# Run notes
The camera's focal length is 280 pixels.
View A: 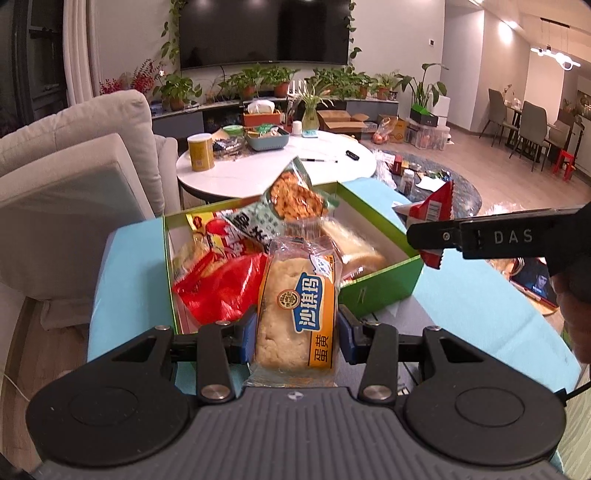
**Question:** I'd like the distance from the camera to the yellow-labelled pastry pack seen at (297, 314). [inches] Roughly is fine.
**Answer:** 5 in.

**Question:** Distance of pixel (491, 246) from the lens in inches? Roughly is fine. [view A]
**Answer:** 4 in.

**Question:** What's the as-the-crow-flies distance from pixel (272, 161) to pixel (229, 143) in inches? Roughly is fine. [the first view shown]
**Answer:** 9 in.

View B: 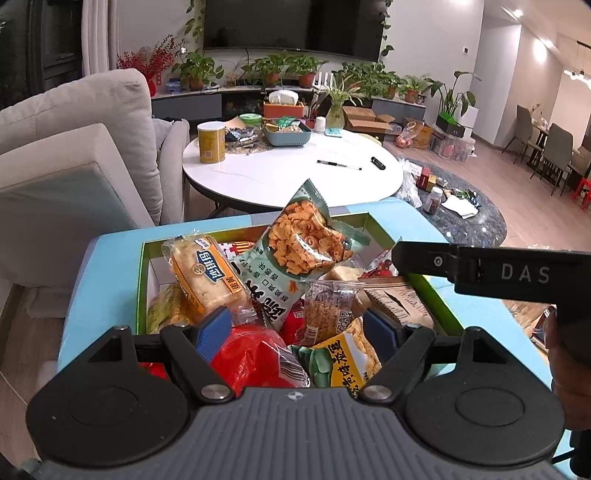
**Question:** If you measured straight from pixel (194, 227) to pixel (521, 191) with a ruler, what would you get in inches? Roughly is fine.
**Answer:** 128 in.

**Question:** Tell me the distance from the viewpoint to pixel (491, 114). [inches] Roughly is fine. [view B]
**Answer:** 116 in.

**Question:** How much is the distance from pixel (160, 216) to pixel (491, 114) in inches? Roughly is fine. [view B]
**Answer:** 173 in.

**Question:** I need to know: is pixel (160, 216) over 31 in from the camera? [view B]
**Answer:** No.

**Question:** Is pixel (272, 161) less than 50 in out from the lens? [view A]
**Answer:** Yes.

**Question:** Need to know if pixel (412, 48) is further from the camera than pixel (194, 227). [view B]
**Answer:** Yes.

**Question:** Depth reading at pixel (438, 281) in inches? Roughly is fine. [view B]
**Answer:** 14 in.

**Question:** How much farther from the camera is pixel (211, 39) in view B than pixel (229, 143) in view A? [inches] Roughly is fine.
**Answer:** 26 in.

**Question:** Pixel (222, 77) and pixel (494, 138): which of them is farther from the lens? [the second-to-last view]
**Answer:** Pixel (494, 138).

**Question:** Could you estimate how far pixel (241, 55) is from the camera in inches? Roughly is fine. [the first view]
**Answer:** 76 in.

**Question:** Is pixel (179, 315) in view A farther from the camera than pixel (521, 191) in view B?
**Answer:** No.

